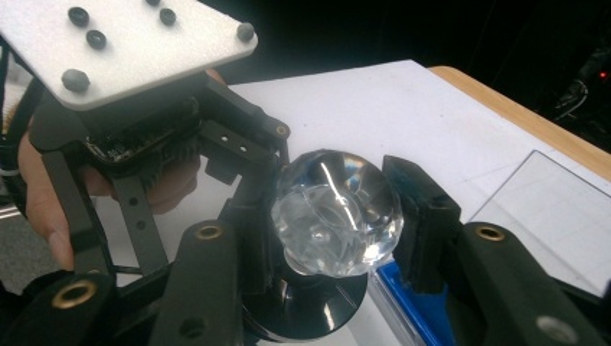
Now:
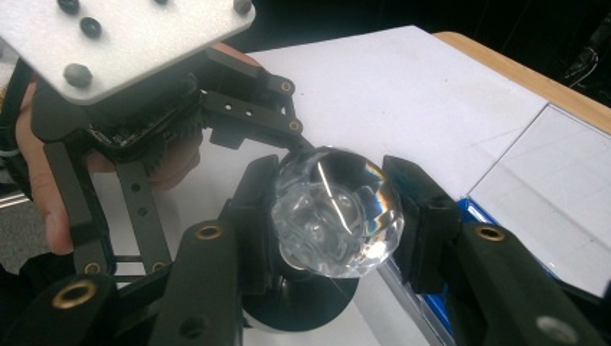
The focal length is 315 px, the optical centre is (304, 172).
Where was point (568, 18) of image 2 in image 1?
[557, 53]
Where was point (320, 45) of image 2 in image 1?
[322, 77]
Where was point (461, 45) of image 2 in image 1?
[456, 80]
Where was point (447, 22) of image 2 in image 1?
[442, 56]
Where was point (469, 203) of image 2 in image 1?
hidden
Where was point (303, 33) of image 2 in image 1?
[304, 59]
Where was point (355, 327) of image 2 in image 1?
out of view
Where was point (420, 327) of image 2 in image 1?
out of view
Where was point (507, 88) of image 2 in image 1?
[499, 125]
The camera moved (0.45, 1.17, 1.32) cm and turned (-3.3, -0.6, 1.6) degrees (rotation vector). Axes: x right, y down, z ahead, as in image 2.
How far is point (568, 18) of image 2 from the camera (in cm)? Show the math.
Match in image 1: (557, 53)
Lens distortion: small
Without the rotation = (557, 53) rotated by (3.3, 0.6, -1.6) degrees = (565, 23)
Disparity in y = 23 − 18 = 5 px, too small to triangulate
Depth ≈ 112.5 cm
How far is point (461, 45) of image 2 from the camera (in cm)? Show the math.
Match in image 1: (456, 80)
Lens distortion: small
Without the rotation = (456, 80) rotated by (3.3, 0.6, -1.6) degrees = (460, 55)
Disparity in y = 55 − 45 = 10 px
Pixels from centre = 55 − 172 = -117 px
Depth = (focal length × move down − pixels from centre × move ahead) ÷ disparity = (315 × 1.17 − (-117) × 1.32) ÷ 10 = (368.55 − (-154.44)) ÷ 10 = 522.99 ÷ 10 = 52.3 cm
